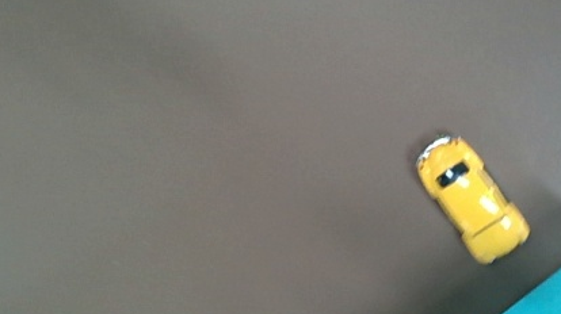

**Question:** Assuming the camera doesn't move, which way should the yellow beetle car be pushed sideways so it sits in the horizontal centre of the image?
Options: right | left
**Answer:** left

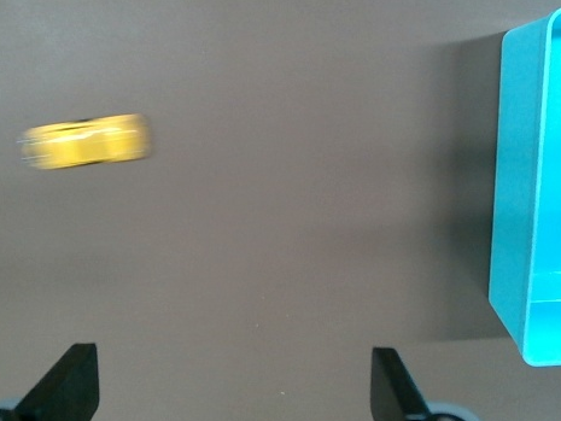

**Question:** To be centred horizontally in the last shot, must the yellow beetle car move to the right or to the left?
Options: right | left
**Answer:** right

